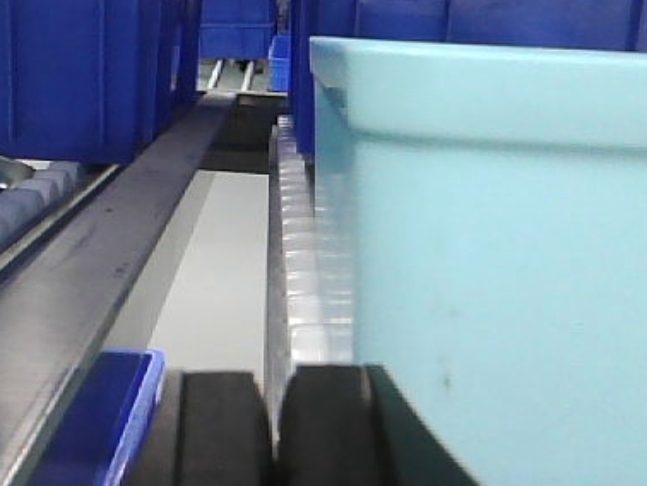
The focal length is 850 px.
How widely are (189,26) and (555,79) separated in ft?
2.372

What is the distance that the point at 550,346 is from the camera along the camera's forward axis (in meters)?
0.222

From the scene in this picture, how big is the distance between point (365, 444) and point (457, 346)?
127 millimetres

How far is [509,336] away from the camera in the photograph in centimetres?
22.0

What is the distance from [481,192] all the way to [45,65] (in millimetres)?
454

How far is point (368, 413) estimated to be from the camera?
0.338 feet

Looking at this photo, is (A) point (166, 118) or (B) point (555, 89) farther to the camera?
(A) point (166, 118)

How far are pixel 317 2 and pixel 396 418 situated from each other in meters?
0.527

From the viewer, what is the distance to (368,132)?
210mm

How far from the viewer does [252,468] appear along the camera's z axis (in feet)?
0.304

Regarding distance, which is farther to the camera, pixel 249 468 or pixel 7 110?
pixel 7 110

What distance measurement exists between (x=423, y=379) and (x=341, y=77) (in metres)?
0.082

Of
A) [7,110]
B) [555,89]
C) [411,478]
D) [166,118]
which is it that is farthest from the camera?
[166,118]

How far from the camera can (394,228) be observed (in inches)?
8.42

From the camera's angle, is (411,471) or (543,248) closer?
(411,471)

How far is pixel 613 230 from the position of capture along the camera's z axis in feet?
0.697

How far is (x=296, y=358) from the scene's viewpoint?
0.977 feet

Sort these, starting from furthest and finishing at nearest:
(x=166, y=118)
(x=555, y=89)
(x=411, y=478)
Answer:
(x=166, y=118) → (x=555, y=89) → (x=411, y=478)

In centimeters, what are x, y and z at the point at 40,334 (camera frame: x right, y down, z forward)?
(-10.6, 3.4, 31.3)

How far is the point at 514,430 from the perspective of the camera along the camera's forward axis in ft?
0.753

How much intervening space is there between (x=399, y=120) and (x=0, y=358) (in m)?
0.173

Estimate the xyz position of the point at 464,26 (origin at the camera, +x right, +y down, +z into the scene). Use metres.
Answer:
(0.096, -0.148, 0.579)

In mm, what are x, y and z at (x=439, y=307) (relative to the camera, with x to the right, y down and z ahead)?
(29, 16, 217)
